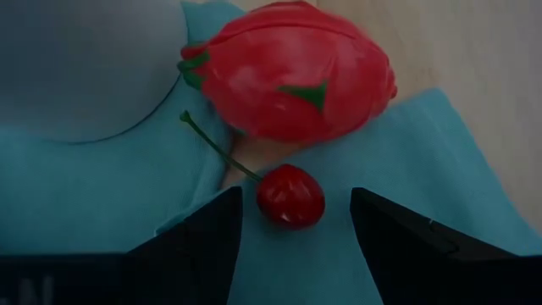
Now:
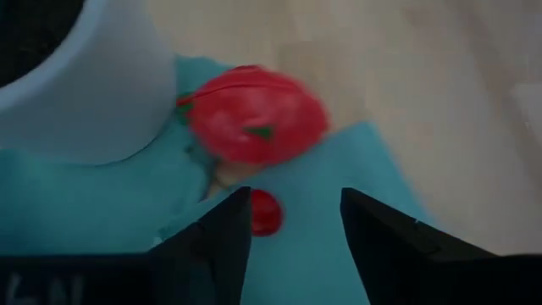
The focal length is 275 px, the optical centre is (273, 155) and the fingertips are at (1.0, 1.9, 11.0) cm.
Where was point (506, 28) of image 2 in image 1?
out of view
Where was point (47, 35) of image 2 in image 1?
out of view
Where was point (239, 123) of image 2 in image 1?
[273, 81]
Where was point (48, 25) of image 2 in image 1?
out of view
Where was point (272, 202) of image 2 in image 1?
[314, 189]
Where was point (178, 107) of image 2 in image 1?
[186, 60]
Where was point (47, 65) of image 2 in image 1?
out of view
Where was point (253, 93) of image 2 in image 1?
[297, 36]
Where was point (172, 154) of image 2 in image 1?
[178, 128]
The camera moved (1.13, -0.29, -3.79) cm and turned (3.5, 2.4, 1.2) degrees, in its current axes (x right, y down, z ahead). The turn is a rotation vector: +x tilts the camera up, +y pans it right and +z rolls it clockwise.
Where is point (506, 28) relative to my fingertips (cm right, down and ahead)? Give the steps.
Match in image 1: out of view, so can't triangulate
Depth by eye ~ 18.3 cm
Right of the camera ~ 15.7 cm
Down from the camera ~ -8.6 cm
From the fingertips = (right, down, depth) - fingertips = (15.7, -8.6, 18.3) - (1.0, 1.9, 11.0) = (14.7, -10.5, 7.3) cm
If I closed now, would that point be between the fingertips? no
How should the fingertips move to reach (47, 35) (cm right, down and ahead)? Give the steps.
Match in image 1: out of view, so can't triangulate
Depth by eye ~ 9.6 cm
Right of the camera ~ -8.0 cm
Down from the camera ~ -4.3 cm
From the fingertips = (right, down, depth) - fingertips = (-8.0, -4.3, 9.6) - (1.0, 1.9, 11.0) = (-9.0, -6.2, -1.4) cm
If I closed now, would that point be between the fingertips? no
